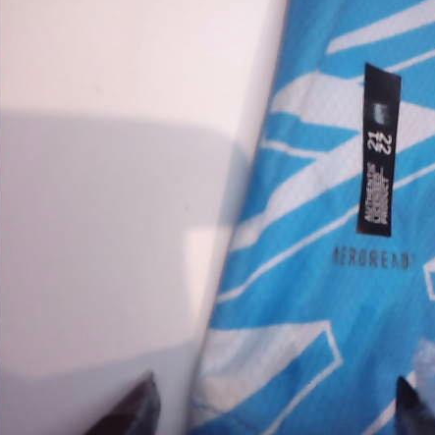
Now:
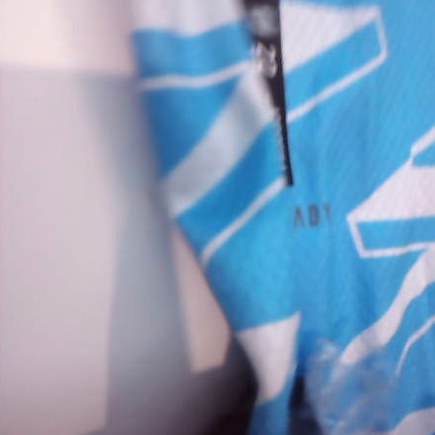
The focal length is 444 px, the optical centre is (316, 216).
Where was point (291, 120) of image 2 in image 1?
[395, 188]
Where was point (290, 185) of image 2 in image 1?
[388, 235]
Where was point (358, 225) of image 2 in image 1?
[431, 273]
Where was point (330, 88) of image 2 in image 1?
[426, 168]
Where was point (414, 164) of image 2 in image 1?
out of view
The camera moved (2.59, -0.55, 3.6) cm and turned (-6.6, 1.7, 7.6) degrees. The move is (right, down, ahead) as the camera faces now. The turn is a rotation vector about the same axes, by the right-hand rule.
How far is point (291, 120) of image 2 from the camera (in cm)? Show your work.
Same point in image 1: (395, 188)
Lens distortion: small
Corrected for the turn = (395, 188) rotated by (6.6, -1.7, -7.6) degrees = (375, 127)
Disparity in x = 375 - 291 = 84 px
Pixels from centre = 375 - 316 = 59 px
Depth = (focal length * move right - pixels from centre * move ahead) / disparity = (444 * 2.59 - 59 * 3.6) / 84 = (1149.96 - 212.4) / 84 = 937.56 / 84 = 11.2 cm
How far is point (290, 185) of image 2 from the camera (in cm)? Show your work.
Same point in image 1: (388, 235)
Lens distortion: small
Corrected for the turn = (388, 235) rotated by (6.6, -1.7, -7.6) degrees = (373, 175)
Disparity in x = 373 - 290 = 83 px
Pixels from centre = 373 - 316 = 57 px
Depth = (focal length * move right - pixels from centre * move ahead) / disparity = (444 * 2.59 - 57 * 3.6) / 83 = (1149.96 - 205.2) / 83 = 944.76 / 83 = 11.4 cm
